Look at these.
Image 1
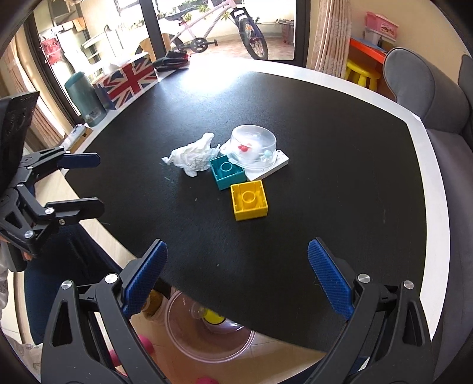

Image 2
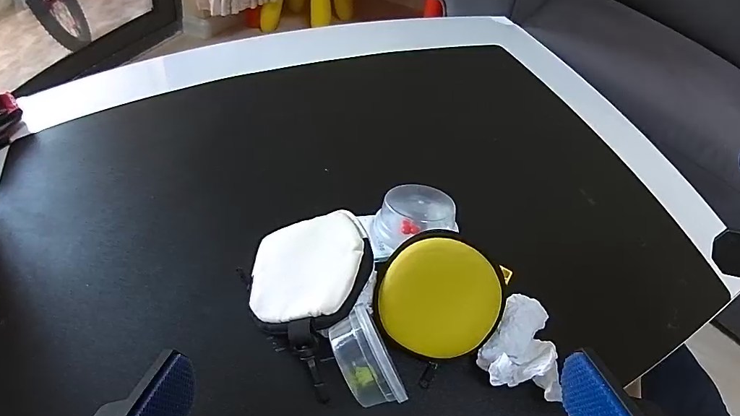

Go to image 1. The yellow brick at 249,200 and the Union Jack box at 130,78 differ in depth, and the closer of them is the yellow brick.
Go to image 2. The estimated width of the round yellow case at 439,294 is 8cm.
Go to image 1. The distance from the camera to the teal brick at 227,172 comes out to 19cm.
